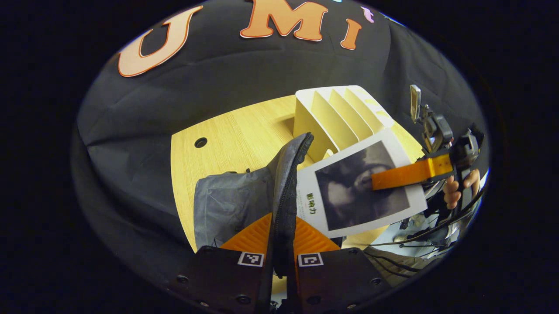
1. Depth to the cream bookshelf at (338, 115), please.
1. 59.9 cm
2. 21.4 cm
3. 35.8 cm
3
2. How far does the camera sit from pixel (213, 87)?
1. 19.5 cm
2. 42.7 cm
2
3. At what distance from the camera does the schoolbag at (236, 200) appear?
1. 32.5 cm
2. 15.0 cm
1
